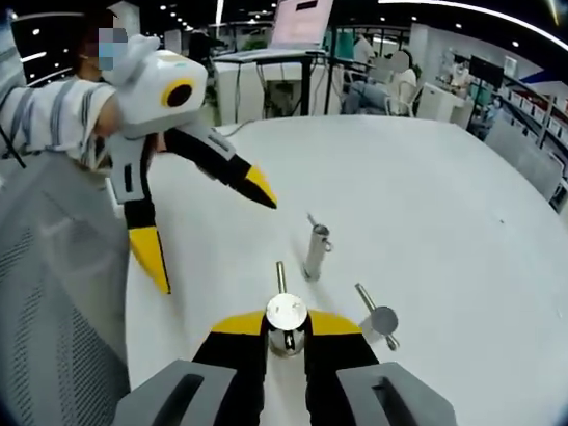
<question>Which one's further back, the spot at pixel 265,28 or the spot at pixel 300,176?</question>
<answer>The spot at pixel 265,28.</answer>
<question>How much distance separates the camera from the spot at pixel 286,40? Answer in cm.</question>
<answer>59.5 centimetres.</answer>
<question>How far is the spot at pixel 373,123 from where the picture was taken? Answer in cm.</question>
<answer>54.3 centimetres.</answer>
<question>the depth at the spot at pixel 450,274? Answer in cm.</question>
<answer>19.8 centimetres.</answer>
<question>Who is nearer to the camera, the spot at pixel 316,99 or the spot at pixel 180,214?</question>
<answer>The spot at pixel 180,214.</answer>
